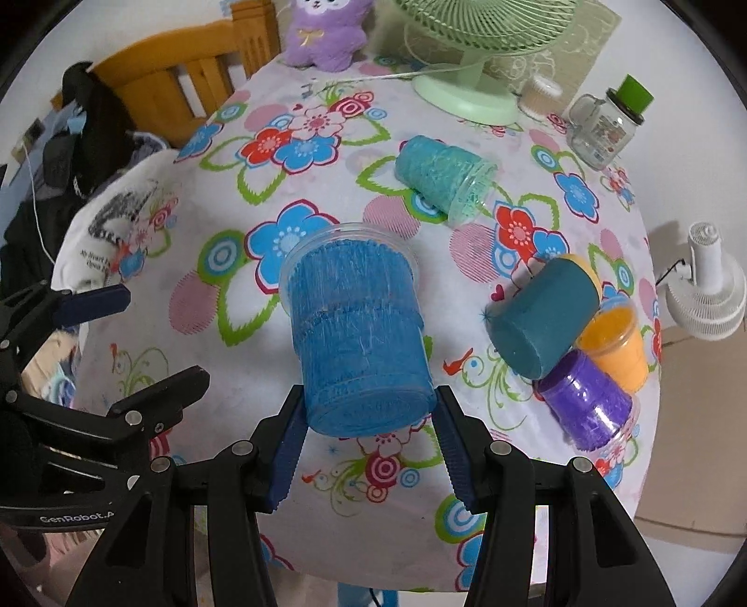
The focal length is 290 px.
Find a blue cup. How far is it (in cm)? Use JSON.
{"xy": [355, 336], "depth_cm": 10.1}
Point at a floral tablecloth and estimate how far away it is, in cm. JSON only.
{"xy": [326, 471], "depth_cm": 19.8}
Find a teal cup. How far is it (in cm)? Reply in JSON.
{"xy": [444, 180], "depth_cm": 21.2}
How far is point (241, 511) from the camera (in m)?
0.05
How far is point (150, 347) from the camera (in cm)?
21.1
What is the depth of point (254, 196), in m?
0.26
